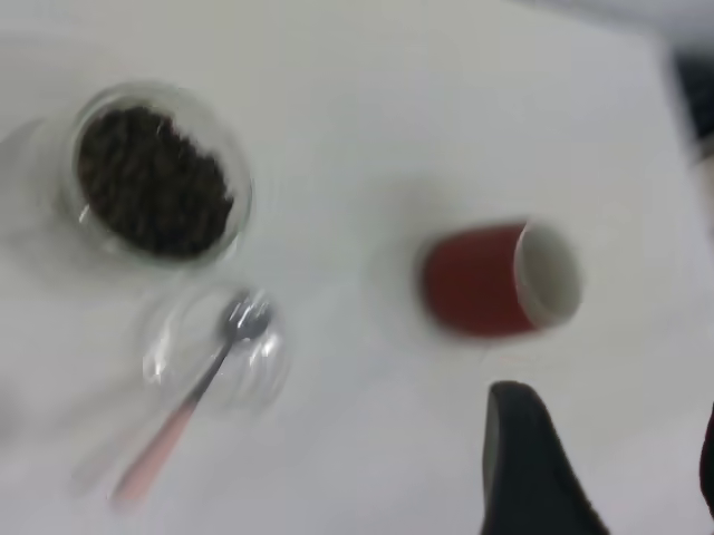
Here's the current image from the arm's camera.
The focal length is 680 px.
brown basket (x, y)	not in view
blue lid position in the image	can't see any blue lid
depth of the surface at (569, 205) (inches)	26.2
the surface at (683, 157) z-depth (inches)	34.3
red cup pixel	(485, 279)
